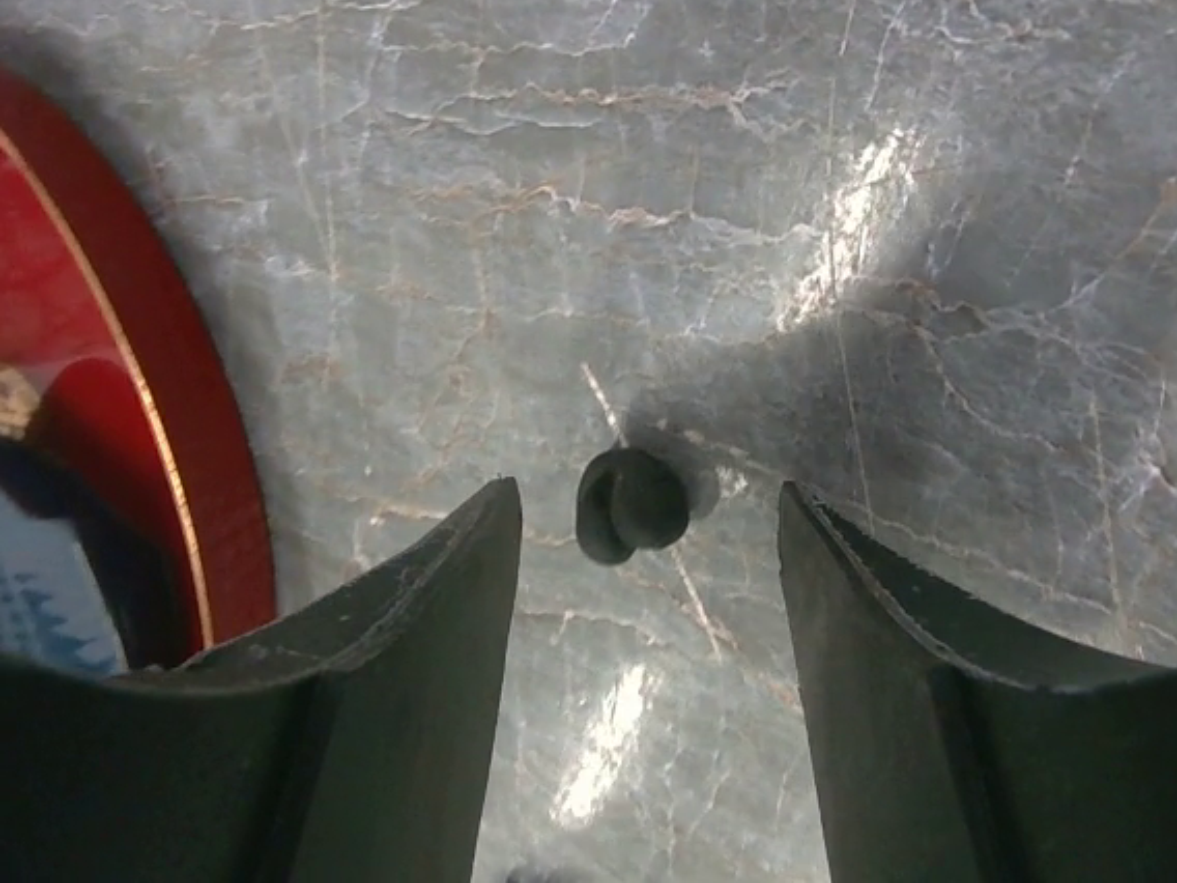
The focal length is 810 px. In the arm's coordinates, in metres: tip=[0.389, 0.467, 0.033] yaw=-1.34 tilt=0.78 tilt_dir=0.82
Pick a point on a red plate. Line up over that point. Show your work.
Red plate: at (112, 318)
Spot straight below the gripper: (680, 479)
Offset right in the image ≈ -0.149 m
Offset up in the image ≈ 0.025 m
Image right, in the arm's axes = (cos(yaw), sin(yaw)) = (cos(-1.34), sin(-1.34)) = (0.229, -0.973)
Image up, in the arm's axes = (-sin(yaw), cos(yaw)) = (0.973, 0.229)
Move = offset right × image right + offset up × image up = -0.149 × (0.229, -0.973) + 0.025 × (0.973, 0.229) = (-0.010, 0.151) m
New position = tip + move = (0.389, 0.467) + (-0.010, 0.151) = (0.379, 0.618) m
Distance to move = √((-0.010)² + 0.151²) = 0.151 m
Lined up to begin with (within 0.02 m)? 0.151 ≥ 0.02, so no
